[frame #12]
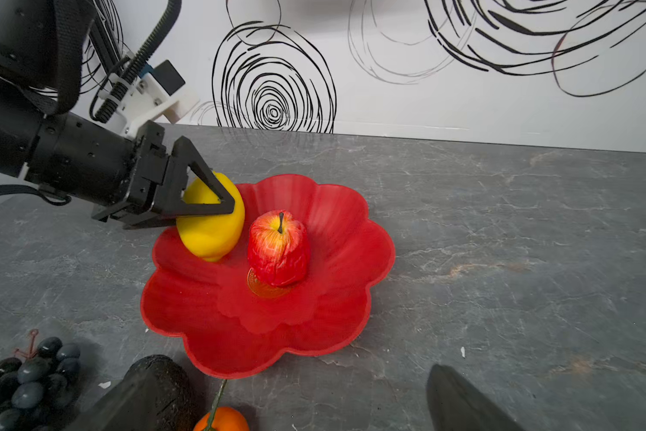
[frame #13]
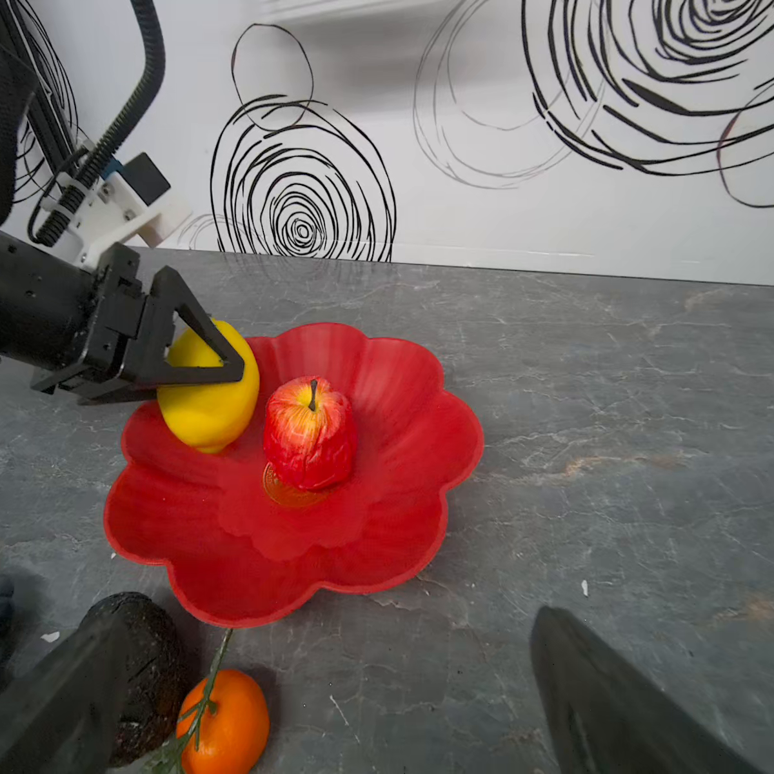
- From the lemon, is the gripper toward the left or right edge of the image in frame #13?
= right
